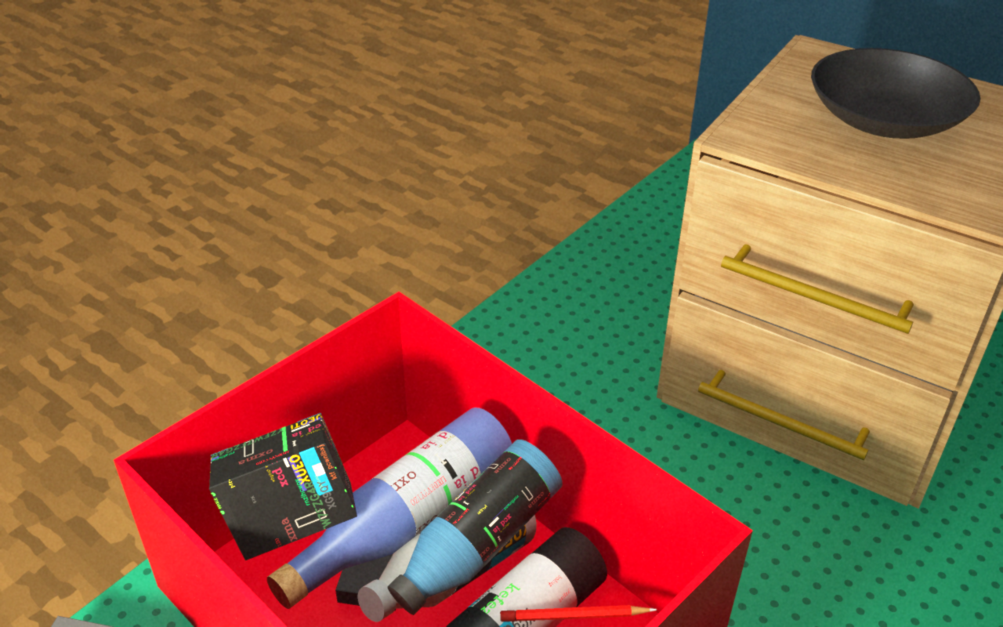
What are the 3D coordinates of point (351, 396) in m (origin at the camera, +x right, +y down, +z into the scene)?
(-0.145, 0.080, 0.997)

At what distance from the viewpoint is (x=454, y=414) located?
1008mm

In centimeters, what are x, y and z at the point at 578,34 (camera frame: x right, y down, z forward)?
(23.7, -85.7, 318.1)

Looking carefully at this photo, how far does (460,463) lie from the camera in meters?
0.871

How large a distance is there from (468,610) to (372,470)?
227 millimetres

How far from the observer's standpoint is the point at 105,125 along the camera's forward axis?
8.995 ft

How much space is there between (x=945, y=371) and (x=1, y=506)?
154.2cm

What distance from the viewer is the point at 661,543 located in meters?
0.856

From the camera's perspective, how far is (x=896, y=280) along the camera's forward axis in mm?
866

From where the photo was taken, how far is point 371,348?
986 mm

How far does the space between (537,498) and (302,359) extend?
247mm

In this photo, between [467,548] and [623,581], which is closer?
[467,548]

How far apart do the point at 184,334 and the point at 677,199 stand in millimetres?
1147

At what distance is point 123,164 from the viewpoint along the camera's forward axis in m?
2.599

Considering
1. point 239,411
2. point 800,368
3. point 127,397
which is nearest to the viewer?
point 239,411

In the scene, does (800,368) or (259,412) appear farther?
(800,368)

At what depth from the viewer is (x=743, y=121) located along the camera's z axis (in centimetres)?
94.3

